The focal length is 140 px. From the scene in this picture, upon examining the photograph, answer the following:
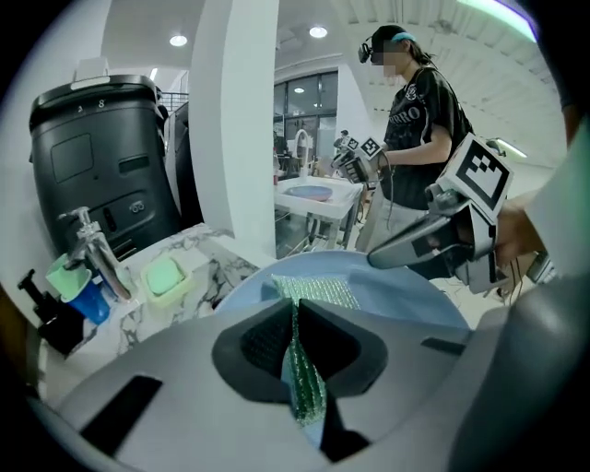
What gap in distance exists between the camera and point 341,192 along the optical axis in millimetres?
740

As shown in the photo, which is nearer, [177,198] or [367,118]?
[177,198]

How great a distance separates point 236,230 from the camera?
431 mm

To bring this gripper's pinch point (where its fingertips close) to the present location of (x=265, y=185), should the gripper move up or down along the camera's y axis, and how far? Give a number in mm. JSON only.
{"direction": "up", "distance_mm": 223}

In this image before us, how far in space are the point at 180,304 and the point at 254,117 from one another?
521 mm

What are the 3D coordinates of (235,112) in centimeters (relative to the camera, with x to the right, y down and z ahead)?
(-15.6, -31.9, 28.8)

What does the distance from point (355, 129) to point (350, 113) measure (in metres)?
0.548

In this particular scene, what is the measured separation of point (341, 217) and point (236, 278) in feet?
1.328

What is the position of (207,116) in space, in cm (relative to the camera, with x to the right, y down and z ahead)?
(-24.3, -32.7, 28.8)

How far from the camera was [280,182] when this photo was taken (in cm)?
82.9

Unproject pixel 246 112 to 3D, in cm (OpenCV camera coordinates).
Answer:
(-13.5, -34.3, 31.2)

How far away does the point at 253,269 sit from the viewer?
0.682 feet

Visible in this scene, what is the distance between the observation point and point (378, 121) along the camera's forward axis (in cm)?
319.3

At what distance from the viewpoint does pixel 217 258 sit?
0.279 m

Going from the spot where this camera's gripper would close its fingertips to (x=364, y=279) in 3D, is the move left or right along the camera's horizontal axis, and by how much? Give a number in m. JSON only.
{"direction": "right", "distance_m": 0.088}

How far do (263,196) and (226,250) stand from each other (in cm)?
30.4

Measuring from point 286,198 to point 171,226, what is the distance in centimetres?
52.6

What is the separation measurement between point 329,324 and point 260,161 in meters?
0.477

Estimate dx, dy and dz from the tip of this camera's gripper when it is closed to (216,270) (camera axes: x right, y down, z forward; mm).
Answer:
(-182, 33, 173)

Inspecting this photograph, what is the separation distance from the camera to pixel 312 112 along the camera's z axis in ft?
13.641

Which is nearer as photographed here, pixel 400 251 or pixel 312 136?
pixel 400 251

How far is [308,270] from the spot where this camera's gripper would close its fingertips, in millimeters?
66

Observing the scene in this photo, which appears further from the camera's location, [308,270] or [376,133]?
[376,133]

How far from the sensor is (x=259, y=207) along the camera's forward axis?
49.5 cm

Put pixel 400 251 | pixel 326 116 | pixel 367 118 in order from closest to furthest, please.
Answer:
pixel 400 251 → pixel 367 118 → pixel 326 116

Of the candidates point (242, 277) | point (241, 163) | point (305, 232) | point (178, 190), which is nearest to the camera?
point (242, 277)

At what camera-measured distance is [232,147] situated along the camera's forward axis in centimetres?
32.7
